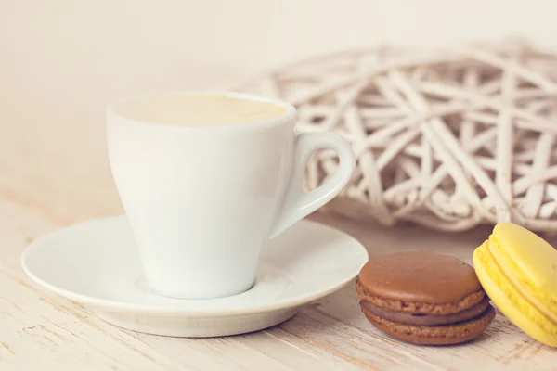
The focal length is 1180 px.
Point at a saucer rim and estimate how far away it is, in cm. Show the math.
Location: (182, 313)
Endpoints: (26, 274), (346, 285)
Size in pixels = sqrt((346 - 26)**2 + (285 - 274)**2) = 320 px
Actual size ~ 10.7 cm
Depth = focal length * actual size / size in pixels = 1180 * 10.7 / 320 = 39.5 cm
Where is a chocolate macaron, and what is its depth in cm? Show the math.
Location: (424, 298)
Endpoints: (357, 283), (493, 314)
Size in pixels = sqrt((493 - 357)**2 + (314 - 283)**2) = 139 px
Actual size ~ 4.7 cm
Depth = focal length * actual size / size in pixels = 1180 * 4.7 / 139 = 39.9 cm
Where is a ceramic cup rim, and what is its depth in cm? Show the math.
Location: (201, 127)
Endpoints: (107, 108), (294, 112)
Size in pixels = sqrt((294 - 107)**2 + (112 - 108)**2) = 187 px
Actual size ~ 6.7 cm
Depth = focal length * actual size / size in pixels = 1180 * 6.7 / 187 = 42.3 cm
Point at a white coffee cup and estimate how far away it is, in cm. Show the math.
Location: (213, 192)
Endpoints: (127, 212), (354, 159)
Size in pixels = sqrt((354 - 127)**2 + (212 - 159)**2) = 233 px
Actual size ~ 8.2 cm
Depth = focal length * actual size / size in pixels = 1180 * 8.2 / 233 = 41.5 cm
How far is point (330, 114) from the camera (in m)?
0.528
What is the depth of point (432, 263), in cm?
41.2
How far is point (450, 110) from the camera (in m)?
0.511
